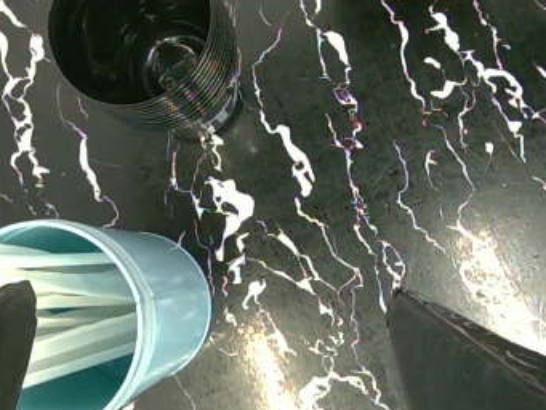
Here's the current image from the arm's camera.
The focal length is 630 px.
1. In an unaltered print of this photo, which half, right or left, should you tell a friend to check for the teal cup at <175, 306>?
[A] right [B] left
[B]
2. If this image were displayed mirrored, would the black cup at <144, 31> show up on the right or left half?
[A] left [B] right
[B]
